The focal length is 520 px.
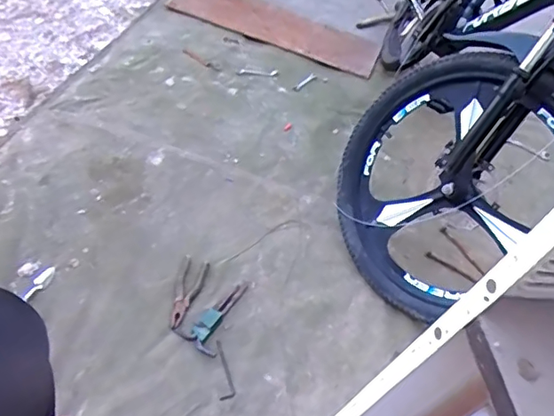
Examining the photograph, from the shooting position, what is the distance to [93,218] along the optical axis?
1.172 meters

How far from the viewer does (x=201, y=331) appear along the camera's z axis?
3.281ft

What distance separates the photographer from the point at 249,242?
118.5cm

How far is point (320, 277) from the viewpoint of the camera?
115.5cm

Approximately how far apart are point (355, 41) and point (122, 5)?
2.527ft

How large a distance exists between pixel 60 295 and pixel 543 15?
1.087m

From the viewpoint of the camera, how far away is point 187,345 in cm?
98.1

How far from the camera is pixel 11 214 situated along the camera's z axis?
3.779ft

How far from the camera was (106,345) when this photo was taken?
0.966 meters

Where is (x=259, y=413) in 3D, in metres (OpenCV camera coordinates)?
(-0.031, 0.366, 0.924)

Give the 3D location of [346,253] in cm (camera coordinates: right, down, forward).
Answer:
(15.8, 10.4, 117.9)

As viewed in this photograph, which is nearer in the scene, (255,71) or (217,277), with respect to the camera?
(217,277)

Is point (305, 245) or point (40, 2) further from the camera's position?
point (40, 2)

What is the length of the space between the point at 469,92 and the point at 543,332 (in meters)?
0.673

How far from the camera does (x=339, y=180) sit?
1.201 metres

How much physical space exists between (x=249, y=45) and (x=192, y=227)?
75.6 centimetres

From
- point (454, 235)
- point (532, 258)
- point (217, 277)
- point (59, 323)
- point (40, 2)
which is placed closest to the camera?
point (532, 258)

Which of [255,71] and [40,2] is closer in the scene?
[255,71]

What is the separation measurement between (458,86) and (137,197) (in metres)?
0.743

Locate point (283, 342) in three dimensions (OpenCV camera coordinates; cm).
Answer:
(1.3, 26.6, 102.7)

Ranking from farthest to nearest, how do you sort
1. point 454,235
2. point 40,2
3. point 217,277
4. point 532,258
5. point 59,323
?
point 40,2
point 454,235
point 217,277
point 59,323
point 532,258

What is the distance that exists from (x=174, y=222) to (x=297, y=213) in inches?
11.57

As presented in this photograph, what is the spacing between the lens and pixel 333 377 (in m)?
0.999
